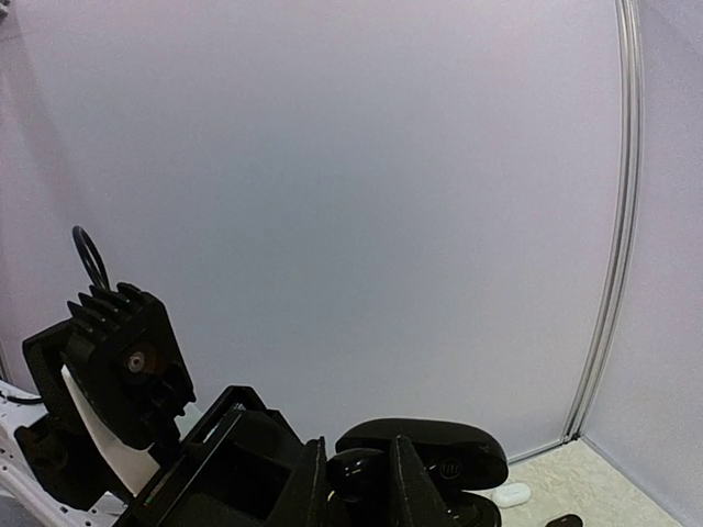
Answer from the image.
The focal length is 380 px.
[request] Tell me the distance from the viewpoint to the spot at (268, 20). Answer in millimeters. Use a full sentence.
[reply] The range from the camera to the spot at (268, 20) is 369 millimeters.
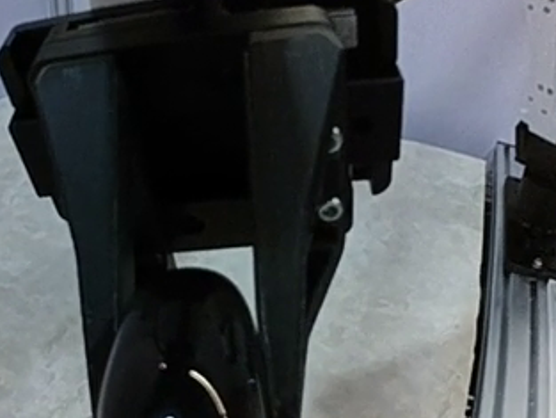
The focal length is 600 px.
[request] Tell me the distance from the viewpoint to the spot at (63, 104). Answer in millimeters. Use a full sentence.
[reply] The range from the camera to the spot at (63, 104) is 117 millimeters.
